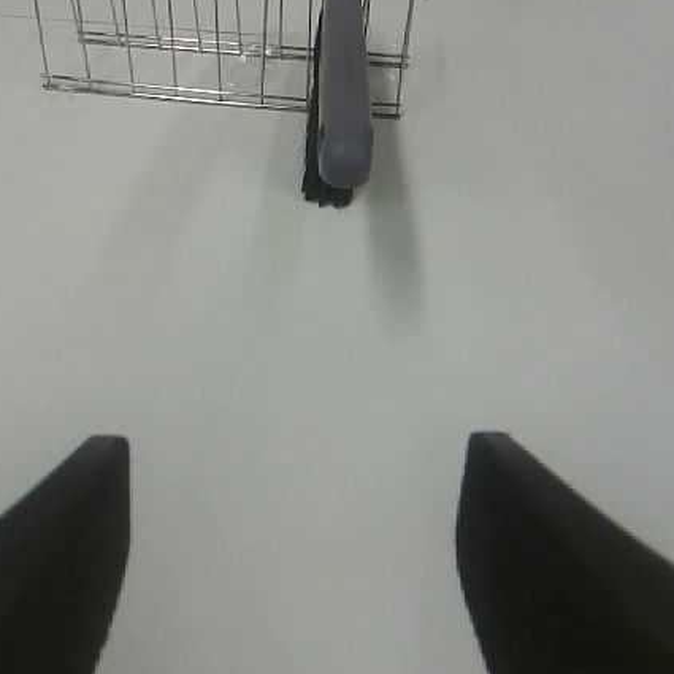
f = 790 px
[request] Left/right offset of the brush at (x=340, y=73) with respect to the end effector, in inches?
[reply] Right by 1.3 in.
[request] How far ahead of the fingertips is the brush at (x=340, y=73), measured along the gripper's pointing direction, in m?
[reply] 0.347 m.
